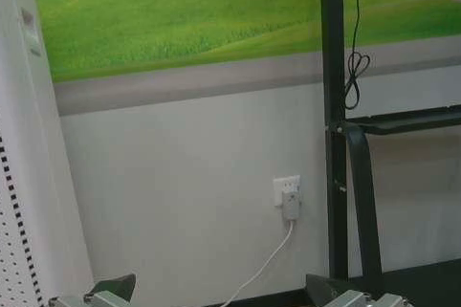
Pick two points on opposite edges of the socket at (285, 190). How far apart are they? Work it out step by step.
Actual size ≈ 7.2 cm
Endpoints: (274, 190), (298, 190)
Apparent size = 298 - 274 = 24 px
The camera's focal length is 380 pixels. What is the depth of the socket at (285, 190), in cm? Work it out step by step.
Distance from the camera = focal length · actual size / apparent size = 380 · 7.2 / 24 = 114.0 cm
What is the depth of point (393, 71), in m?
1.072
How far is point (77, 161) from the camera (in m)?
1.017
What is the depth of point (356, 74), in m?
1.054
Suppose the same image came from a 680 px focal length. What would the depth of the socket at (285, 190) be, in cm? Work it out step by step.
Distance from the camera = focal length · actual size / apparent size = 680 · 7.2 / 24 = 204.0 cm
